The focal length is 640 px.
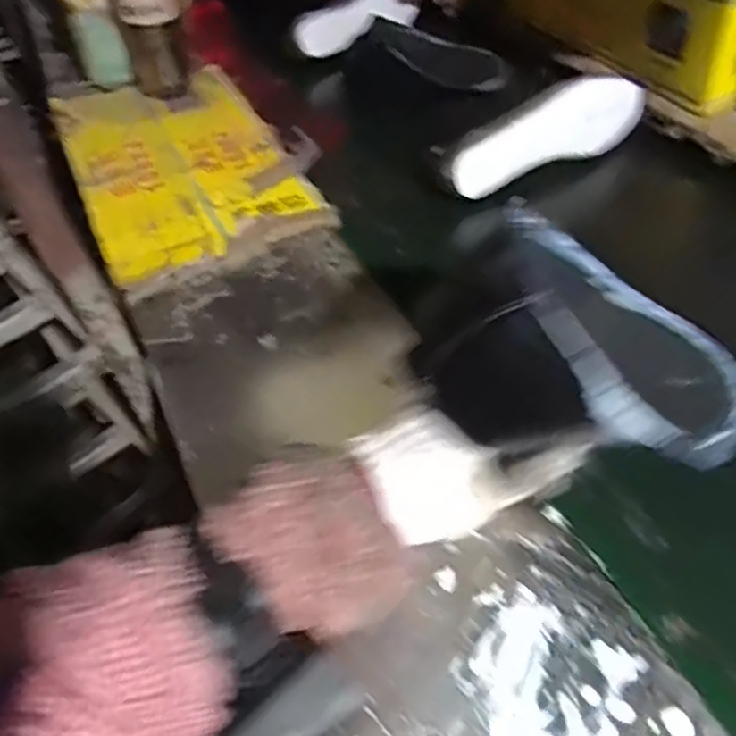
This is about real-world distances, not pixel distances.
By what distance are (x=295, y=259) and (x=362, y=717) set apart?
42.3 cm

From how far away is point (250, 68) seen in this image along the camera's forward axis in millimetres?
1020

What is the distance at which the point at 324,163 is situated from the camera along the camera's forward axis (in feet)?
3.326

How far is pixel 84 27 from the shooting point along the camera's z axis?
85.2 cm

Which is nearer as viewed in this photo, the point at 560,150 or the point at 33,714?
the point at 33,714

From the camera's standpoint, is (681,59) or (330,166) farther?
(330,166)

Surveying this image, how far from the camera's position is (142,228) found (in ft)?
2.204

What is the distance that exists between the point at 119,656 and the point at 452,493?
0.612ft

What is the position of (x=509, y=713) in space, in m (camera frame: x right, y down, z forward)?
(0.079, 0.193, 0.359)

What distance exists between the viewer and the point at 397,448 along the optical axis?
0.354m

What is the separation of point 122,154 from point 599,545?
2.265ft

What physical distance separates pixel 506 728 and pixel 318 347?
339 millimetres

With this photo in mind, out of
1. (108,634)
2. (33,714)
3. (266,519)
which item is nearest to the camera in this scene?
(33,714)

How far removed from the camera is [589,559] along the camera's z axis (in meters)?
0.419

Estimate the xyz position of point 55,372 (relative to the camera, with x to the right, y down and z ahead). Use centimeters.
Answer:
(-25.7, 0.4, 52.9)

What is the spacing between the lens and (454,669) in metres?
0.376

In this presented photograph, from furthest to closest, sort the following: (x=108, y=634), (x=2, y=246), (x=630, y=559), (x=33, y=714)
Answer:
(x=2, y=246) → (x=630, y=559) → (x=108, y=634) → (x=33, y=714)

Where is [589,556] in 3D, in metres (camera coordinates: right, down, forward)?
(0.145, 0.123, 0.420)

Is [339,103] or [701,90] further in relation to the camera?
[339,103]

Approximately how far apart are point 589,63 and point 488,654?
0.798 meters

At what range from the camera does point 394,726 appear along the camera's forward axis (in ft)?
1.172

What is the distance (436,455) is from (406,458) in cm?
1.7

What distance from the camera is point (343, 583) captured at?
320mm
